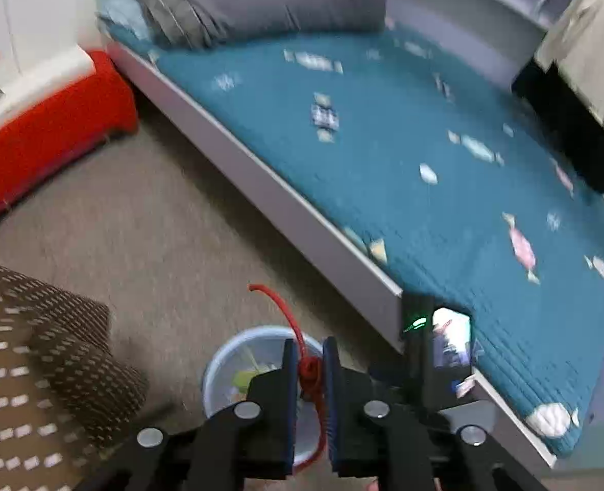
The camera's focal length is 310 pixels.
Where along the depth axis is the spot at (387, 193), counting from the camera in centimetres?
53.4 centimetres.
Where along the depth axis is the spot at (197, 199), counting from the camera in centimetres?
98.4 centimetres.
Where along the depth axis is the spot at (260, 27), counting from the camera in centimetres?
74.9 centimetres.
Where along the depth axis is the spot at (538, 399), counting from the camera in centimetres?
36.4 centimetres.
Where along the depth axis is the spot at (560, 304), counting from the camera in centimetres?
47.6 centimetres.
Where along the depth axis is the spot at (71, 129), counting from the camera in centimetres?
83.2 centimetres.
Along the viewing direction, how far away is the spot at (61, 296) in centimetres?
26.6 centimetres.
